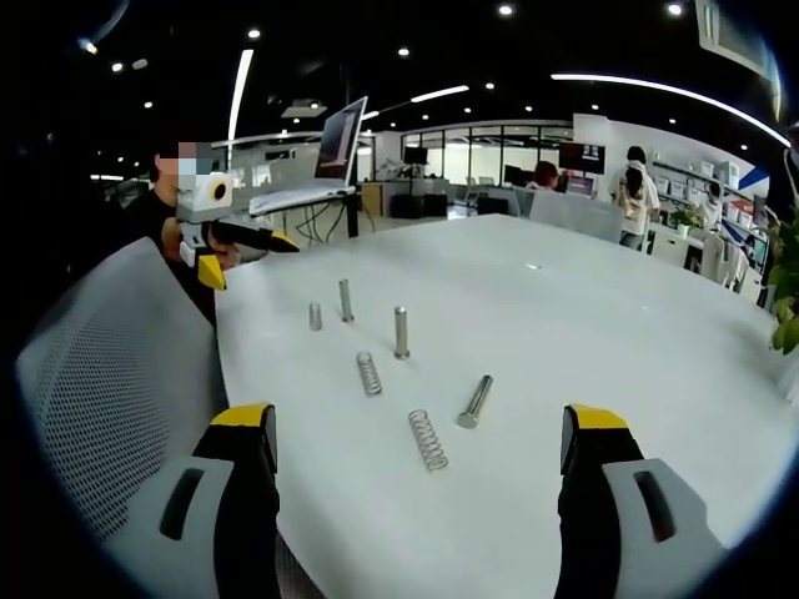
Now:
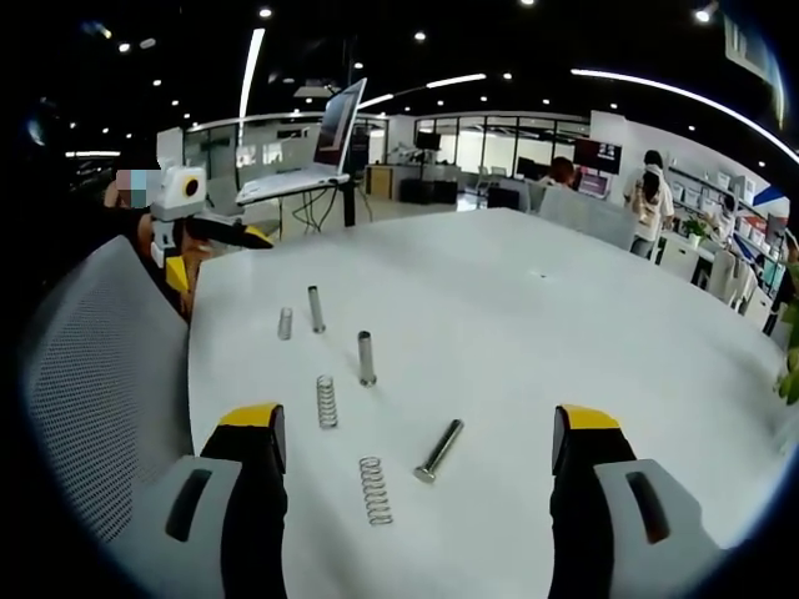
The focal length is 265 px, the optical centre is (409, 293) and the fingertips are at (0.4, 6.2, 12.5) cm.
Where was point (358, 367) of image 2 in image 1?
[394, 342]
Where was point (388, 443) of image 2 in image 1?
[430, 401]
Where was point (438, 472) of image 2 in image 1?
[479, 417]
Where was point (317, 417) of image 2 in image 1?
[362, 386]
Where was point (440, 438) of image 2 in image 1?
[475, 391]
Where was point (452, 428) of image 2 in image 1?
[484, 382]
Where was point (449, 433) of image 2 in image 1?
[482, 386]
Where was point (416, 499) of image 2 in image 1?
[463, 443]
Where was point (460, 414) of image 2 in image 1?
[487, 372]
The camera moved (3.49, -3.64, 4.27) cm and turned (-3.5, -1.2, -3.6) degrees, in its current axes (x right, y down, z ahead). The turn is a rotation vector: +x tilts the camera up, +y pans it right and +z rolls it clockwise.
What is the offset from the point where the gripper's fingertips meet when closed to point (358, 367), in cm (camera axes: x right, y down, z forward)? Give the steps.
Same point in image 1: (394, 342)
Lens distortion: small
Without the rotation = (394, 342) rotated by (3.5, 1.2, 3.6) degrees = (397, 325)
Shift in y = 325 − 367 = -42 px
Pixels from centre = 325 − 293 = 32 px
Depth = (focal length × move down − pixels from centre × move ahead) ÷ shift = (265 × (-3.64) − 32 × 4.27) ÷ (-42) = (-964.6 − 136.64) ÷ (-42) = -1101.24 ÷ (-42) = 26.2 cm
Right of the camera ≈ -5.2 cm
Down from the camera ≈ 7.6 cm
Offset = (right, down, depth) − fingertips = (-5.2, 7.6, 26.2) − (0.4, 6.2, 12.5) = (-5.6, 1.4, 13.7) cm
Between the fingers? no
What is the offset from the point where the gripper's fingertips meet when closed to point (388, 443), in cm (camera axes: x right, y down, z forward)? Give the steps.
Same point in image 1: (430, 401)
Lens distortion: too large to triangulate
Depth by eye ≈ 18.8 cm
Right of the camera ≈ -1.6 cm
Down from the camera ≈ 12.1 cm
Offset = (right, down, depth) − fingertips = (-1.6, 12.1, 18.8) − (0.4, 6.2, 12.5) = (-2.0, 5.9, 6.3) cm
Between the fingers? no
